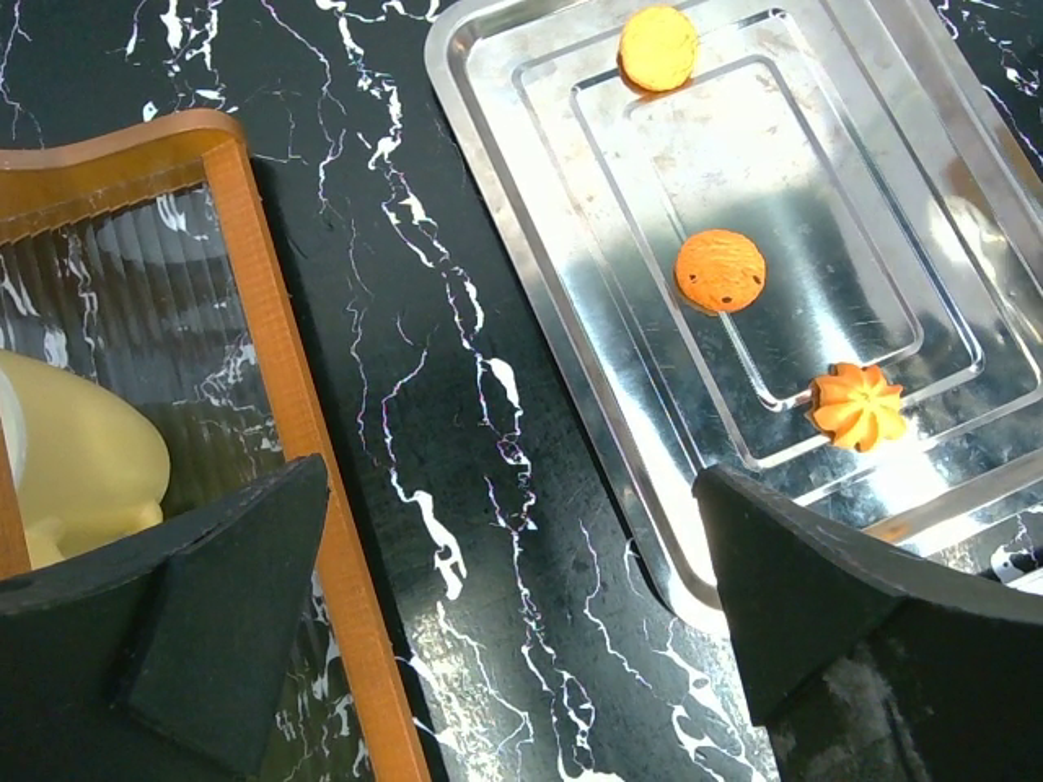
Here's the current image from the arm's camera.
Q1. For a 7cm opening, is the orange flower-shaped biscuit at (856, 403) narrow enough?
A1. yep

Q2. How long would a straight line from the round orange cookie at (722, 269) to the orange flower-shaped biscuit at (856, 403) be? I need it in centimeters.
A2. 8.8cm

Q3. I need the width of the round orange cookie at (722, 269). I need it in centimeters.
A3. 4.4cm

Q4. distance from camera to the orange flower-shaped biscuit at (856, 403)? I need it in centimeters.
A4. 29.3cm

